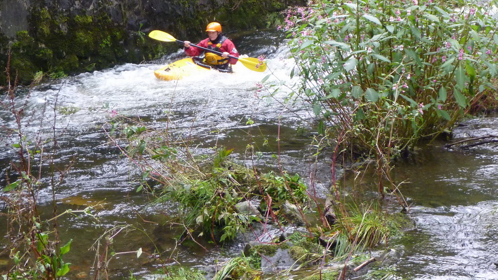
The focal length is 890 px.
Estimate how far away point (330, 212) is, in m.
5.00
